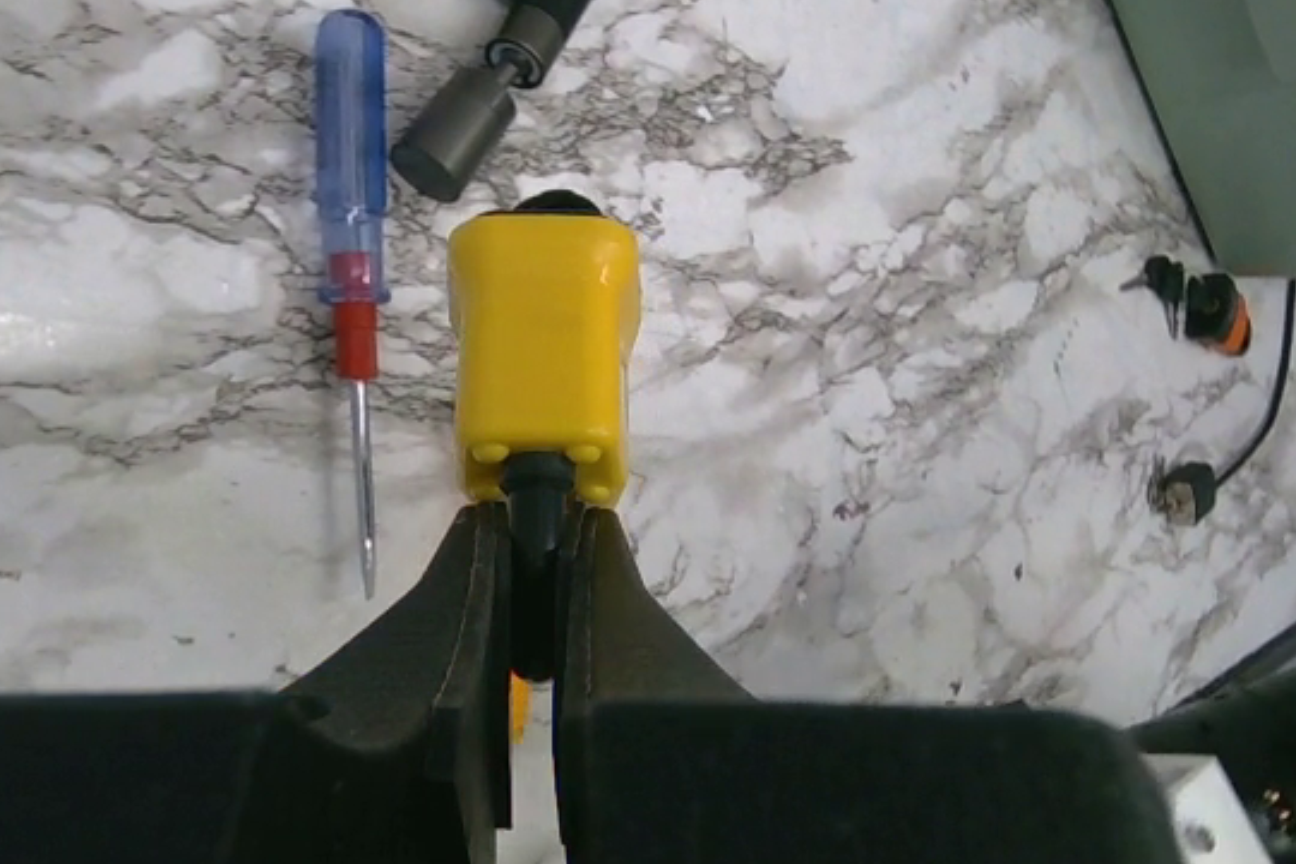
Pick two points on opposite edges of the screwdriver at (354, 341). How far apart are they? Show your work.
Real size: about 17.7 cm
Opposite edges: (347, 10), (359, 543)
Size in pixels = sqrt((359 - 347)^2 + (543 - 10)^2) = 533 px
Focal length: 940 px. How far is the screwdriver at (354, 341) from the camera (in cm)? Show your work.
Distance from the camera = focal length * real size / size in pixels = 940 * 17.7 / 533 = 31.2 cm
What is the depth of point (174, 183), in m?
0.293
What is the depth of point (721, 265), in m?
0.412
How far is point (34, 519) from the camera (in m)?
0.274
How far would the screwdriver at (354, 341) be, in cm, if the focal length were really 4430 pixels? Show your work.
Distance from the camera = focal length * real size / size in pixels = 4430 * 17.7 / 533 = 147.1 cm
